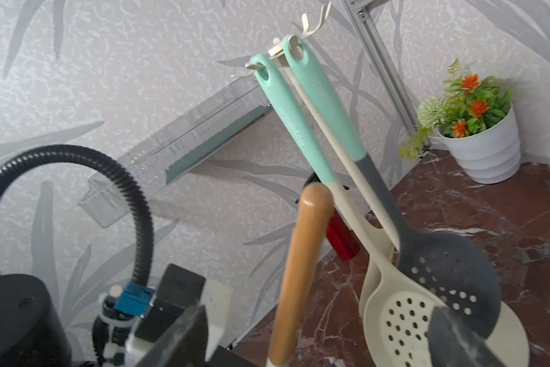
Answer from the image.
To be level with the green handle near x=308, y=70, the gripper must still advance 17.1 centimeters.
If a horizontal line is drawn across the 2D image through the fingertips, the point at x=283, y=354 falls below it.
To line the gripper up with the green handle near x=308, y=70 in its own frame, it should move 0.7 centimeters to the left and 2.8 centimeters up.
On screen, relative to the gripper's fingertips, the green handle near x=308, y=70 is higher.
